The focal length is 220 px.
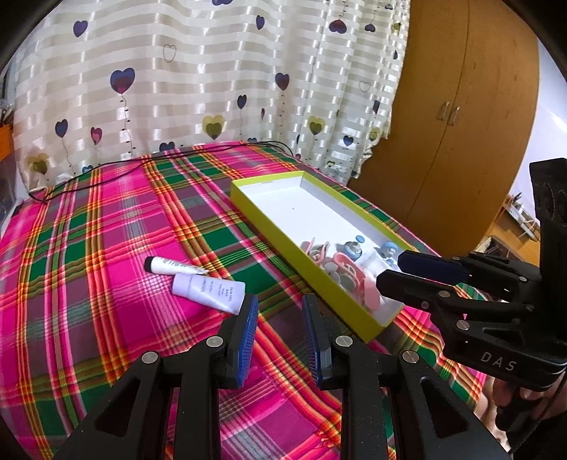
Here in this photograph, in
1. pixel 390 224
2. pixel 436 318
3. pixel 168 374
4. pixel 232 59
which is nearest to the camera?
pixel 168 374

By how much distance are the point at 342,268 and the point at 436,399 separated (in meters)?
0.195

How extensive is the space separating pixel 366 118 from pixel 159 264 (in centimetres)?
95.6

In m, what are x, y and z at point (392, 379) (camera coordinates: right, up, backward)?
(0.040, -0.050, -0.061)

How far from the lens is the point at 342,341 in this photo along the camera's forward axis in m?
0.078

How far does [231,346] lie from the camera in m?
0.077

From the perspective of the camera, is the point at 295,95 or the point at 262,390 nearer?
the point at 262,390

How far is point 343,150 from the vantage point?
888mm

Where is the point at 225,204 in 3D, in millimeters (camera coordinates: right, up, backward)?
(-88, 60, -326)

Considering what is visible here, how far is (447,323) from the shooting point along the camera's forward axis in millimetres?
79

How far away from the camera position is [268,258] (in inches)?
10.15

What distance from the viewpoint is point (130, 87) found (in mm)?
315

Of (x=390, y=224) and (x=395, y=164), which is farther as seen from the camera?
(x=395, y=164)

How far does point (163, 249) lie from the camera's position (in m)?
0.234

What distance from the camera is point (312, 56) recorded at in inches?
19.49

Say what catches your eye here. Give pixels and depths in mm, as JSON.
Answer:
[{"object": "white black-capped tube", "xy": [173, 265], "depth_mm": 199}, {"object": "lavender printed tube", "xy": [209, 287], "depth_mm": 192}, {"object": "yellow-green rectangular box", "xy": [269, 223], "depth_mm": 259}]

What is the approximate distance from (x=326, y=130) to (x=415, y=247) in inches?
24.73

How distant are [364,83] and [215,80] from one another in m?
0.600
